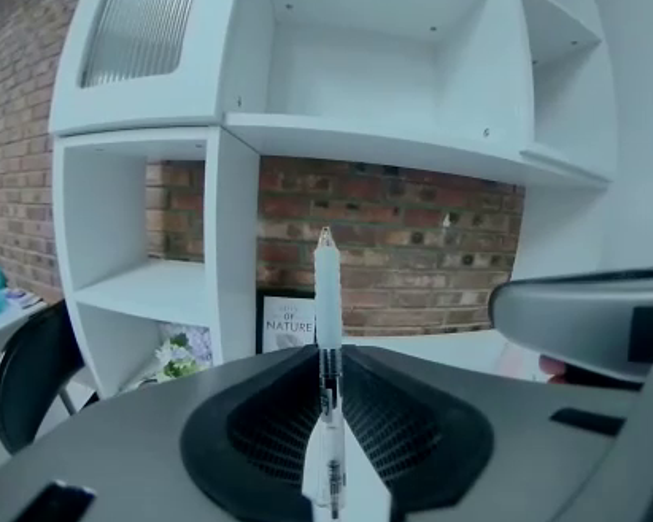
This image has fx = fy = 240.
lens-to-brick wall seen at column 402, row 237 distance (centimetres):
60.9
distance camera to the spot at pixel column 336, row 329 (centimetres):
11.7
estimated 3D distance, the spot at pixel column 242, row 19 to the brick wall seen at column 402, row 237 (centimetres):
56.6
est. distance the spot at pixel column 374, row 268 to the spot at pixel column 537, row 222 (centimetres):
45.1
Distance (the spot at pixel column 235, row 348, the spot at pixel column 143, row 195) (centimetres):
39.3
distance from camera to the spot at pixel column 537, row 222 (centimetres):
49.3
